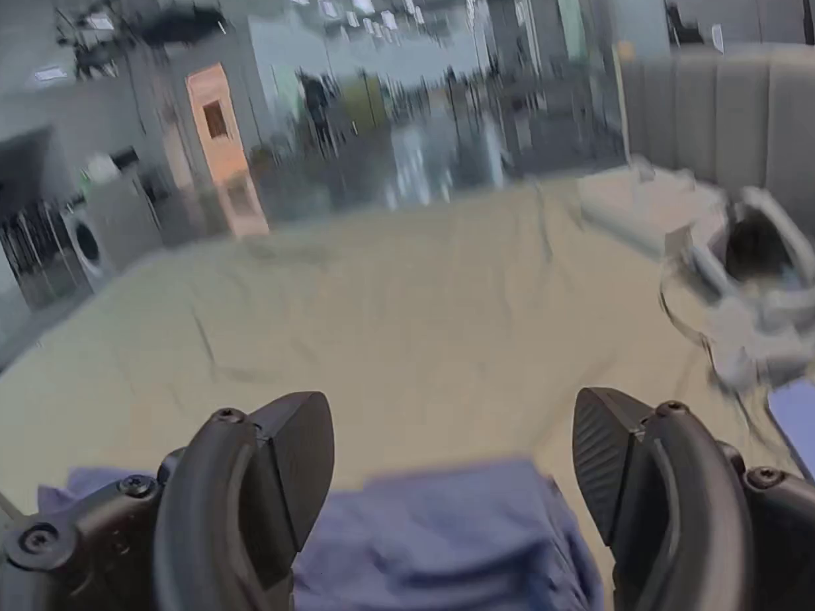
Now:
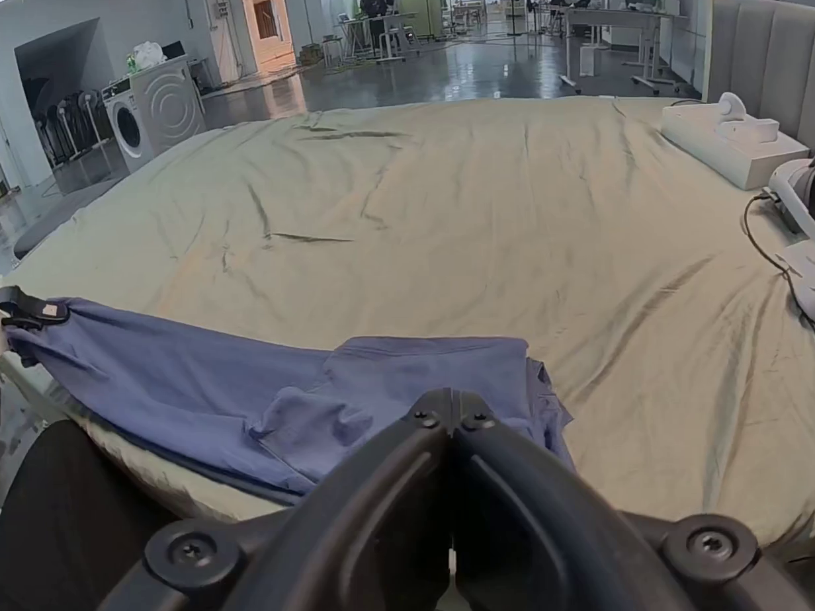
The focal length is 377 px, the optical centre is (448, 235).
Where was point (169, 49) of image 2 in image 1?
[122, 159]
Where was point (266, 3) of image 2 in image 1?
[214, 105]
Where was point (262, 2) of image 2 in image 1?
[210, 104]
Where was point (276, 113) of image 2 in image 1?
[232, 217]
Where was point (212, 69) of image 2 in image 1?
[166, 176]
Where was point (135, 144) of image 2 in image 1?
[94, 259]
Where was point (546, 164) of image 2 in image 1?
[466, 269]
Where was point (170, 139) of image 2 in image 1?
[127, 255]
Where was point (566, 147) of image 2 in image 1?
[487, 245]
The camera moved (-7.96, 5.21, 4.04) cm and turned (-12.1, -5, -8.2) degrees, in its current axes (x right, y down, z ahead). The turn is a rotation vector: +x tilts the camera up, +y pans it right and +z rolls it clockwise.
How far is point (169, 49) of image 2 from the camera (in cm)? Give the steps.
In image 1: (122, 159)
Lens distortion: too large to triangulate
Depth ≈ 539.3 cm
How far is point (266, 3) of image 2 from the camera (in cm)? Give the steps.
In image 1: (214, 105)
Lens distortion: too large to triangulate
Depth ≈ 600.1 cm
